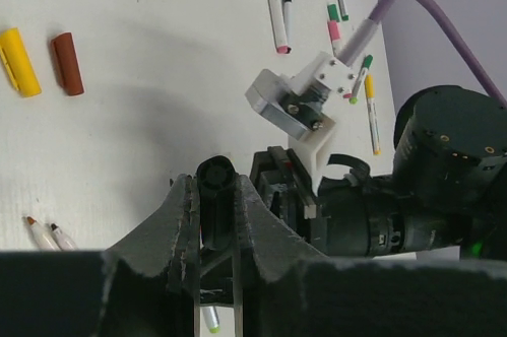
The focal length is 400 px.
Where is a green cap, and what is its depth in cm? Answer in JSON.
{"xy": [332, 8], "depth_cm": 62.5}
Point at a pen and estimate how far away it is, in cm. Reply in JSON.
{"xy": [368, 78], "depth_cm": 68.9}
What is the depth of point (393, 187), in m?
0.266
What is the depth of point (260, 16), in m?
0.472
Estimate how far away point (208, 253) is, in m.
0.129
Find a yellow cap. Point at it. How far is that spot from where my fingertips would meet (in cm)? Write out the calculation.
Where the fingertips would meet: pixel (219, 182), depth ~ 14.9 cm
Yellow cap: pixel (9, 44), depth ~ 23.7 cm
Forward = object depth - fingertip depth = 23.7 - 14.9 = 8.8 cm
Right of the fingertips ~ -12.6 cm
Down from the fingertips ~ -7.2 cm
Distance = sqrt(forward**2 + right**2 + down**2) = sqrt(8.8**2 + (-12.6)**2 + (-7.2)**2) = 17.0 cm
